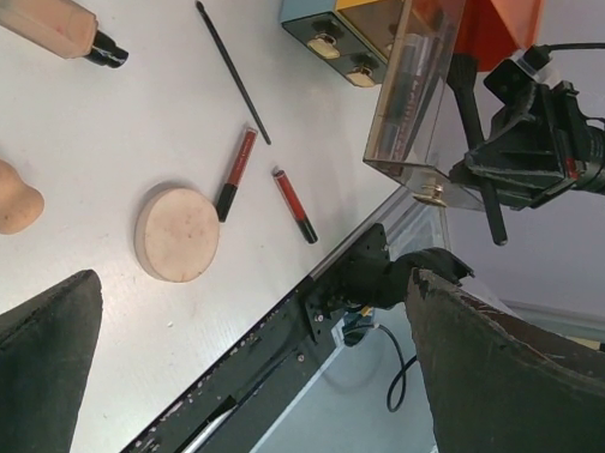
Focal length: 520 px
### How far off is pixel (589, 195) from whoever took this picture?
31.0 inches.

### Compare the depth of pixel (51, 406) and pixel (77, 427); which is closer to the camera?
Pixel (51, 406).

### depth of pixel (435, 332)
5.0 inches.

### Is it pixel (229, 24) or pixel (417, 321) that's closer to the camera?
Pixel (417, 321).

### What distance is there between pixel (51, 406) and pixel (589, 195)?
32.8 inches.

### distance camera pixel (24, 358)
3.8 inches.

